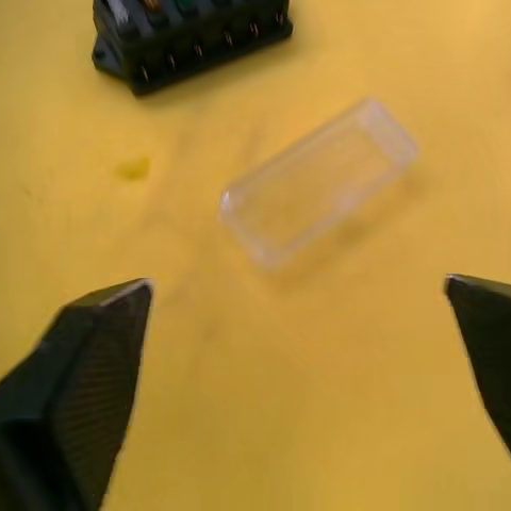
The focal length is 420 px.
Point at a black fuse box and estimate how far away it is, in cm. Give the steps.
Location: (154, 43)
Edge pixels: (95, 47), (262, 47)
Size in the image = 262 - 95 = 167 px
True size ≈ 8.2 cm
Distance from the camera = focal length × true size / size in the image = 420 × 8.2 / 167 = 20.6 cm
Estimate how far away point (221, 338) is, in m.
0.157
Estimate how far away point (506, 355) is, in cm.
7.8
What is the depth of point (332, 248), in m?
0.177
